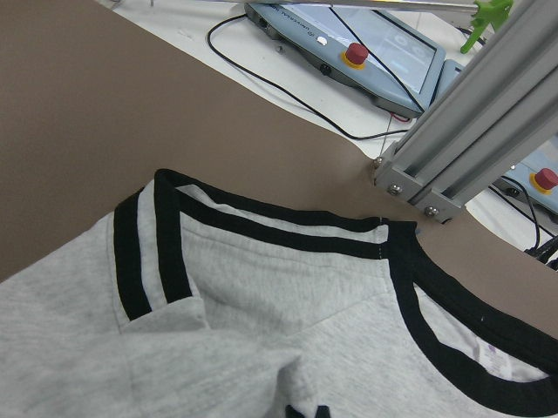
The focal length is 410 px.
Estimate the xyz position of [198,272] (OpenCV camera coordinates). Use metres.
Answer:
(-0.044, 0.033, 0.218)

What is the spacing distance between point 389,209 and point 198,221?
0.471 ft

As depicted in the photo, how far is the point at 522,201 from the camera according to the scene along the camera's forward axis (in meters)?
0.569

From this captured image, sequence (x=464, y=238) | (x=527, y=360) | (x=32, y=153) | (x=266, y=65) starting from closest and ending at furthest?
1. (x=32, y=153)
2. (x=527, y=360)
3. (x=464, y=238)
4. (x=266, y=65)

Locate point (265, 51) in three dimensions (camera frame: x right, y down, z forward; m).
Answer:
(-0.019, -0.216, 0.549)

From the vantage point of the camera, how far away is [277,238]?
0.249 m

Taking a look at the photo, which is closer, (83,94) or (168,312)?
(168,312)

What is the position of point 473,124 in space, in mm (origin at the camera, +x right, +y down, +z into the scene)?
(119, -54, 249)

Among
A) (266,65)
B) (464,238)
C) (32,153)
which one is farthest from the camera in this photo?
(266,65)

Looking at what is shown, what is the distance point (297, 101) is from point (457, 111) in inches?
11.43

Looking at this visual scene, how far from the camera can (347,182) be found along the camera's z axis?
0.302 meters

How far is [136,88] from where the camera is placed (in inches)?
10.95

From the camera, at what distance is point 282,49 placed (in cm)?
56.5

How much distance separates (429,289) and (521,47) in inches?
6.05

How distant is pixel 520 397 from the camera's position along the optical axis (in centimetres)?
25.0

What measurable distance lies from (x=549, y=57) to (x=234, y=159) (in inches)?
7.46

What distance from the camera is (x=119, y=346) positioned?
0.568 feet

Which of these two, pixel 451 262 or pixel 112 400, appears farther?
pixel 451 262

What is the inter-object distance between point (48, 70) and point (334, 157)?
20.3 centimetres

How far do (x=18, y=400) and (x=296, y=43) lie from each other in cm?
51.2

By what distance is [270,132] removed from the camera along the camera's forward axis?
303 millimetres

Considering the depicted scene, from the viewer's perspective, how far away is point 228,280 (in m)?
0.221

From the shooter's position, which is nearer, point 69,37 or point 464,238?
point 69,37
